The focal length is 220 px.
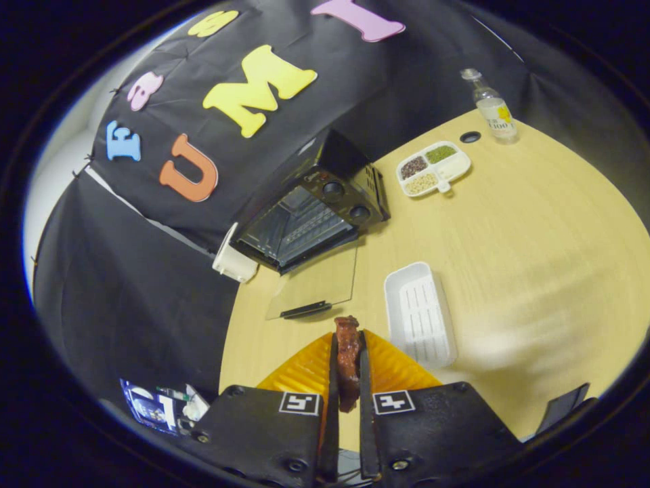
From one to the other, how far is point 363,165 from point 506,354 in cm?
50.1

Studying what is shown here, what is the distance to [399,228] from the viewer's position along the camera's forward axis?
408 millimetres

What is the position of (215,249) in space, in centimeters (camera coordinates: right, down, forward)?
(-58.7, 3.3, 106.1)

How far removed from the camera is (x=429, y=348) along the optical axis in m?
0.22

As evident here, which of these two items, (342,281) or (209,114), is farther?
(209,114)

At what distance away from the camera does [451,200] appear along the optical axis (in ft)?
1.14

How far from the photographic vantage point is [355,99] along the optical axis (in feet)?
1.72

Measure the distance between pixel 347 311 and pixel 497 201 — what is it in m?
0.34

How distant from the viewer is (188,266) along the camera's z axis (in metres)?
0.85

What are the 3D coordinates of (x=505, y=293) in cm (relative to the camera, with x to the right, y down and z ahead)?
(22.0, 7.0, 19.3)

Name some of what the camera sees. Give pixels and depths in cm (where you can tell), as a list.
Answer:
- white cup-like container (233,260): 76.6 cm
- long white tray (421,315): 25.7 cm
- dark handle (305,310): 39.3 cm
- wooden table (519,272): 19.1 cm
- toaster oven (315,213): 58.9 cm
- clear bottle (492,108)

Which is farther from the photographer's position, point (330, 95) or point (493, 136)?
point (330, 95)

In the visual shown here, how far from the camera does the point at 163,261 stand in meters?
0.76

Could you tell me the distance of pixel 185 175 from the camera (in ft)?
2.50

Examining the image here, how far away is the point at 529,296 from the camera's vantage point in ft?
0.53

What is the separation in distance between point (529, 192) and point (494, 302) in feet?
0.72

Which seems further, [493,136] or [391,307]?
[493,136]
